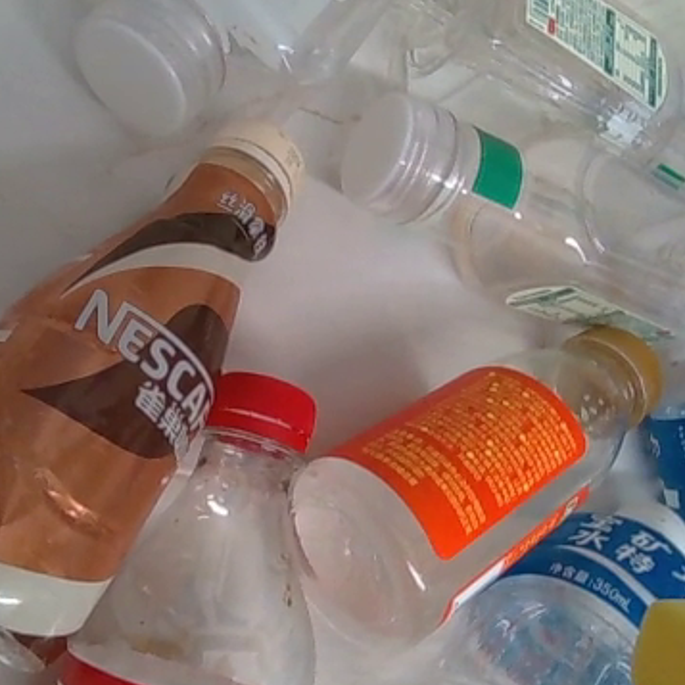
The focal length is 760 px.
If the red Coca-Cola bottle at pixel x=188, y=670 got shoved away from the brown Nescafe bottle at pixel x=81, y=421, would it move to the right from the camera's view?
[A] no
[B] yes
[B] yes
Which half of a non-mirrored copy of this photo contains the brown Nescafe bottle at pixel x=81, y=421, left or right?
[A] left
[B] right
[A] left
